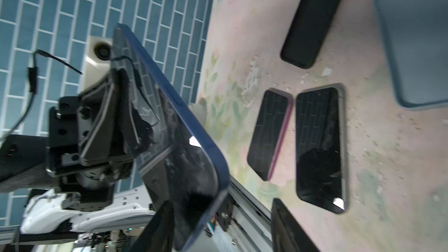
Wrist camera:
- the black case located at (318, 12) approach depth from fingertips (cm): 26.0
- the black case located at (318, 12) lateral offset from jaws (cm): 15.8 right
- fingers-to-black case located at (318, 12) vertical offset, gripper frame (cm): 6.5 up
